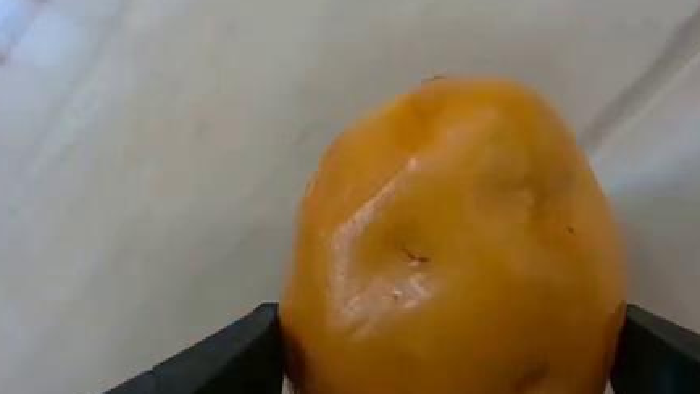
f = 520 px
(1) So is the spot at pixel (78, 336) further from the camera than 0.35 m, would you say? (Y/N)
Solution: N
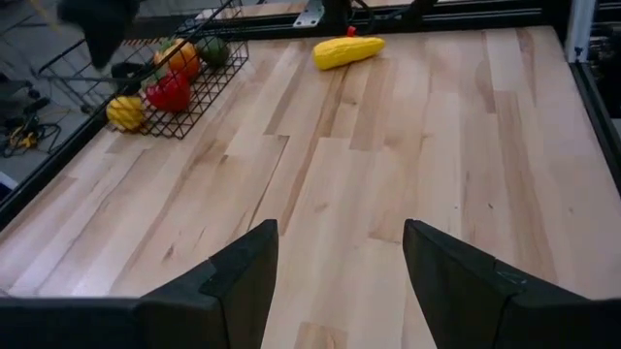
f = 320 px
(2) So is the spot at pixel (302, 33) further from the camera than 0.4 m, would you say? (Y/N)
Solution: Y
